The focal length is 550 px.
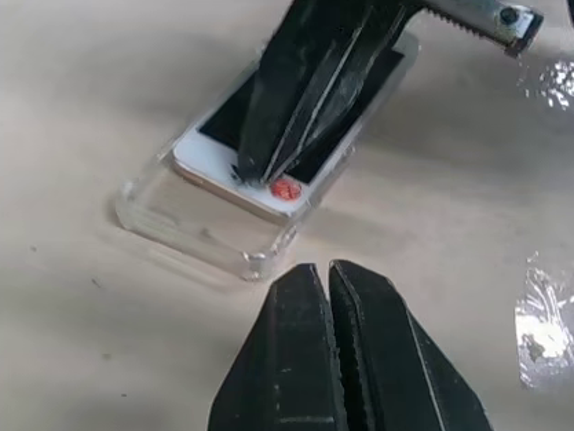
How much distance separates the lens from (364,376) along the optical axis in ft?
0.217

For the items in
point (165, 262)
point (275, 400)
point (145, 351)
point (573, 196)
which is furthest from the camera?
point (573, 196)

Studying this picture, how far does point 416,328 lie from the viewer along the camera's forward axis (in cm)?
7.4

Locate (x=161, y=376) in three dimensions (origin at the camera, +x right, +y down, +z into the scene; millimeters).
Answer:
(-34, 44, 143)

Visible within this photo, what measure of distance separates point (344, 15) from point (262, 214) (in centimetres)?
7.3

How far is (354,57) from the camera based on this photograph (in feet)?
0.628

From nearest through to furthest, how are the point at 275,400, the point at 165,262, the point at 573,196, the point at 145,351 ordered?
1. the point at 275,400
2. the point at 145,351
3. the point at 165,262
4. the point at 573,196

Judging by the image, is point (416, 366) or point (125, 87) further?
point (125, 87)

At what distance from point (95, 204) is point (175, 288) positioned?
0.047 metres

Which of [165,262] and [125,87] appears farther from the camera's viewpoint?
[125,87]

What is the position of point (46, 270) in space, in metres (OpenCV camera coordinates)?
(-0.075, 0.017, 0.165)

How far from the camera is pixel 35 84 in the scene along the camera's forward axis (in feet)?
0.755

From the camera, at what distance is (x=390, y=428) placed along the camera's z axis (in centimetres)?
5.9

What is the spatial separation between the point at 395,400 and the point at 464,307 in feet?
0.385

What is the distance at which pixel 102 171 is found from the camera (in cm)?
19.9

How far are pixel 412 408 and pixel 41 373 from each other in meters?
0.114

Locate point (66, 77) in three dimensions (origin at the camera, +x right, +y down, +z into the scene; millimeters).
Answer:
(-95, -59, 235)

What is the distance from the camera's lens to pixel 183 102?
230mm

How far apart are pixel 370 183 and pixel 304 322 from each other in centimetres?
13.8

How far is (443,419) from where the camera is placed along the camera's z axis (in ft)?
0.201

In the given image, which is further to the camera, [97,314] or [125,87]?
[125,87]

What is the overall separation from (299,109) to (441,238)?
0.067m

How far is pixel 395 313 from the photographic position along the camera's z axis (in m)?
0.076
